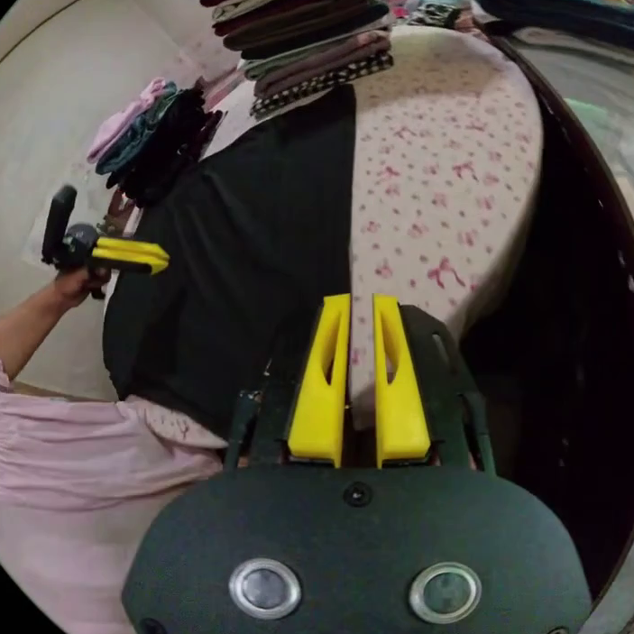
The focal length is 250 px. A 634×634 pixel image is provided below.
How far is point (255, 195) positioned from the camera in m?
0.399

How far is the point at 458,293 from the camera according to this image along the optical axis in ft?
0.658

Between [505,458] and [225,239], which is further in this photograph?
[505,458]

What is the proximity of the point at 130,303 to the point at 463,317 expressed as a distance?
70.8cm

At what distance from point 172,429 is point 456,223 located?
0.479 m

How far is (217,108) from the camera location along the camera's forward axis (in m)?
0.839

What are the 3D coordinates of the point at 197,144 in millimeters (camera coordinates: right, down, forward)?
(-389, -519, 630)

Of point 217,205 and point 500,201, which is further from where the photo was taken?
point 217,205

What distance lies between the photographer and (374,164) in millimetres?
292

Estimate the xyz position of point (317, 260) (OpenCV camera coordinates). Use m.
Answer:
(0.000, -0.067, 0.292)

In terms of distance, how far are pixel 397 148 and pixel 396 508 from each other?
0.370 m

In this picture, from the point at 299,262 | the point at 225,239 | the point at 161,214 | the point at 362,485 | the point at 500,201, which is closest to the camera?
the point at 362,485

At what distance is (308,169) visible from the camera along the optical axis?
1.157 feet

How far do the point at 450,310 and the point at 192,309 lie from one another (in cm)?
37.4

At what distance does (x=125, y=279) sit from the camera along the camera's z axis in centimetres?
63.2

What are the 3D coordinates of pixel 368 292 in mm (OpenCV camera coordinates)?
(51, -24, 246)

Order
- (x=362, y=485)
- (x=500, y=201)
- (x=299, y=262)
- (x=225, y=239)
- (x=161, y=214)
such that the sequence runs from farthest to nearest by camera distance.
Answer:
(x=161, y=214) → (x=225, y=239) → (x=299, y=262) → (x=500, y=201) → (x=362, y=485)

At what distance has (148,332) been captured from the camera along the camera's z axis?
17.96 inches

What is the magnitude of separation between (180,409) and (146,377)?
0.465 ft

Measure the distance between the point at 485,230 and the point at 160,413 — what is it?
1.735 feet

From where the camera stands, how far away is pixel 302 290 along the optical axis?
11.43 inches

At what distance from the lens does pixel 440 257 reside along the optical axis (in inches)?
8.56
